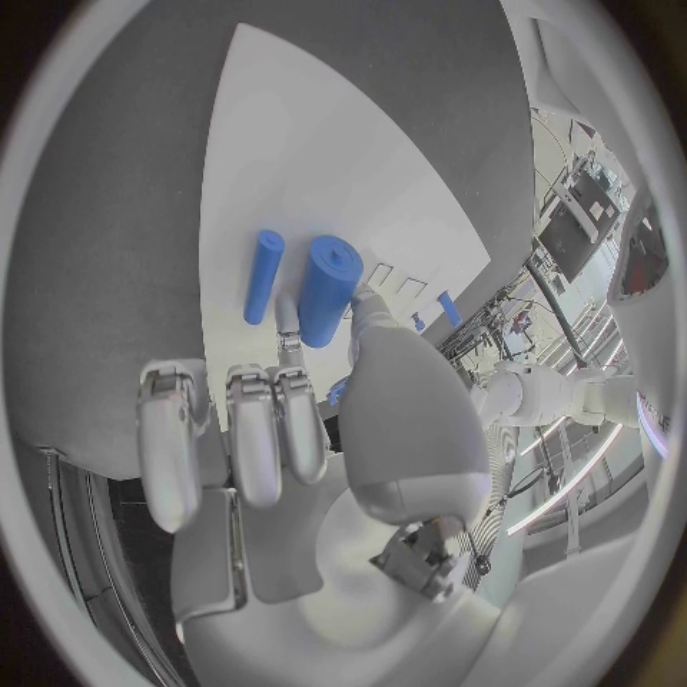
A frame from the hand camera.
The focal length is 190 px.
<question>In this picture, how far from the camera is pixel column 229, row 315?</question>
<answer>about 126 mm</answer>
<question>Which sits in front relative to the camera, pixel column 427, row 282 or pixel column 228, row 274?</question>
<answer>pixel column 228, row 274</answer>
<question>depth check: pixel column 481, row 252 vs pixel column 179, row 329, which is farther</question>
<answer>pixel column 481, row 252</answer>
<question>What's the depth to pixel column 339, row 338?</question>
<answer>about 227 mm</answer>
